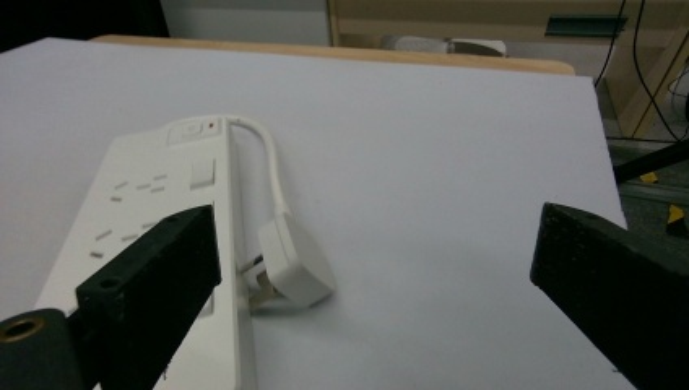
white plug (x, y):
<294, 270>
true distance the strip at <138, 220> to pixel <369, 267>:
0.13 metres
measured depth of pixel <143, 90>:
0.39 metres
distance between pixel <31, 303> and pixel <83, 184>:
0.11 metres
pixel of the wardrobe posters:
No wardrobe posters in view
